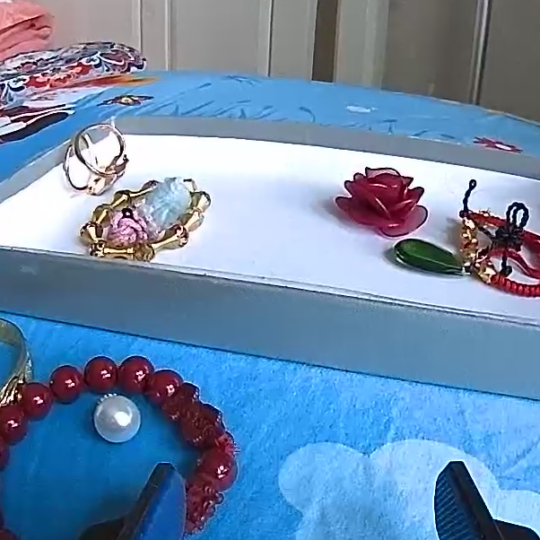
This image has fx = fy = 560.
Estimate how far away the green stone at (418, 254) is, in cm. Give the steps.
Actual span ≈ 3.1 cm
Opposite edges: (393, 248), (462, 265)
Span in pixels = √((462 - 393)² + (265 - 248)²) = 71 px
Depth = focal length × actual span / span in pixels = 560 × 3.1 / 71 = 24.5 cm
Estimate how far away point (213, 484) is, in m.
0.138
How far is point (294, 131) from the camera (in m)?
0.307
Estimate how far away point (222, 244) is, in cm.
24.6
